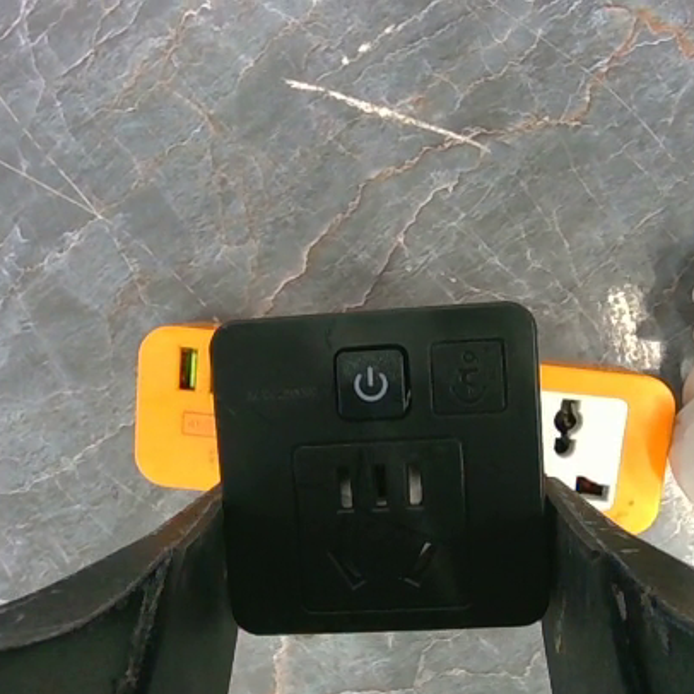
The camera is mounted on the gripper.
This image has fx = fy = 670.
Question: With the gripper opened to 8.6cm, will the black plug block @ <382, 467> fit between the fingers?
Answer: yes

